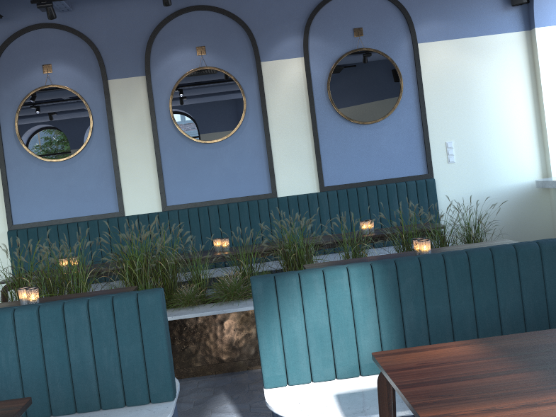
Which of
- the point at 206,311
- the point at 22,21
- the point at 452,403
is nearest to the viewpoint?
the point at 452,403

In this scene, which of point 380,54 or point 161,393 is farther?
point 380,54

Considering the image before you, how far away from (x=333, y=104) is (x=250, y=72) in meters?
1.00

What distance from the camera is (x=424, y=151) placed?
7157mm

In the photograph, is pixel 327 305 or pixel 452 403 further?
pixel 327 305

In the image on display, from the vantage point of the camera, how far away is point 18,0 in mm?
6788

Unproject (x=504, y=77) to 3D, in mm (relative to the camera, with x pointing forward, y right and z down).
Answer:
(7181, 2568, -1488)

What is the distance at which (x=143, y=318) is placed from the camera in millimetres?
2786

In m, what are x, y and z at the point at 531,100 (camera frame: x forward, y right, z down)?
(7.21, 2.88, -1.23)

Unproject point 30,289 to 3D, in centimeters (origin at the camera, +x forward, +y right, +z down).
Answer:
(392, -156, 51)

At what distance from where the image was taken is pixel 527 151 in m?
7.24

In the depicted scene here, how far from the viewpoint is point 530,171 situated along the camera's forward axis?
7.25 meters

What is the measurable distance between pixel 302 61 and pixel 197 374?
151 inches

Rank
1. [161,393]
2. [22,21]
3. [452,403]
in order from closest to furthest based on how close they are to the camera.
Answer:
1. [452,403]
2. [161,393]
3. [22,21]

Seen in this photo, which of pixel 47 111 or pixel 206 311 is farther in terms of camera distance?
pixel 47 111

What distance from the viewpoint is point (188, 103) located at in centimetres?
695

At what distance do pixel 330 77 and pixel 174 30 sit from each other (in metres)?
1.82

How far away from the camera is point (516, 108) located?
720 centimetres

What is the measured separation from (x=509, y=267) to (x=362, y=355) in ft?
2.53

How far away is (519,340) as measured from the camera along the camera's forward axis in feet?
6.97

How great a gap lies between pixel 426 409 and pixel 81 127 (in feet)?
19.7

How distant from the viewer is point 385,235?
5711mm

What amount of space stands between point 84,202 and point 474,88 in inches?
180
